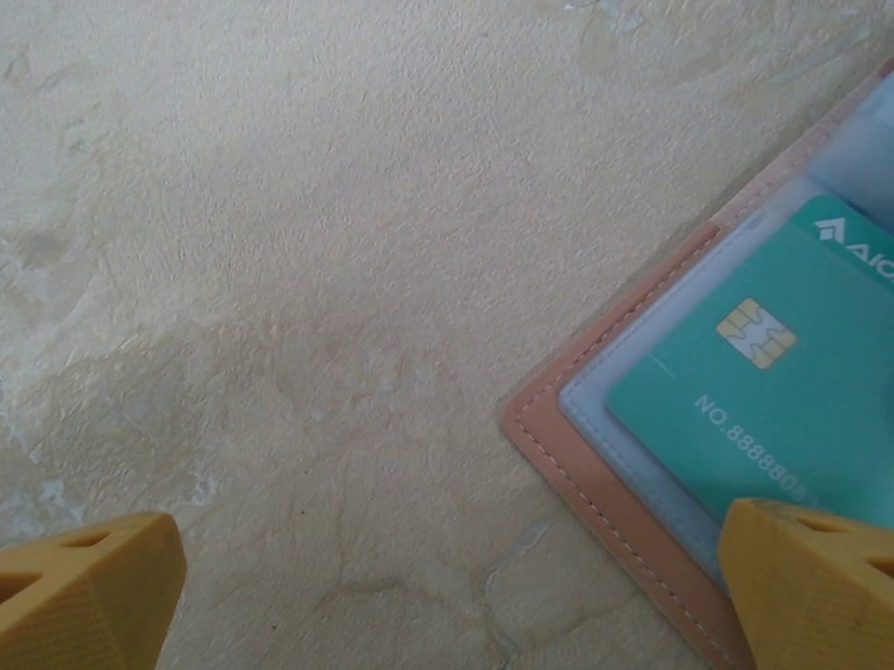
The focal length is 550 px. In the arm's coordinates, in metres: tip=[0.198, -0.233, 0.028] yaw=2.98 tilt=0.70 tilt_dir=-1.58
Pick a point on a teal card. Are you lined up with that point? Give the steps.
Teal card: at (782, 378)
Spot straight below the gripper: (455, 521)
Error right in the image ≈ 0.060 m
Error up in the image ≈ 0.026 m
Image right, in the arm's axes = (cos(yaw), sin(yaw)) = (cos(2.98), sin(2.98)) = (-0.987, 0.161)
Image up, in the arm's axes = (-sin(yaw), cos(yaw)) = (-0.161, -0.987)
Move = error right * image right + error up * image up = 0.060 * (-0.987, 0.161) + 0.026 * (-0.161, -0.987) = (-0.063, -0.016) m
Goal = tip + move = (0.198, -0.233) + (-0.063, -0.016) = (0.135, -0.249) m
Length of the move = sqrt((-0.063)^2 + (-0.016)^2) = 0.065 m
Lined up (within 0.02 m)? 0.065 >= 0.02, so no
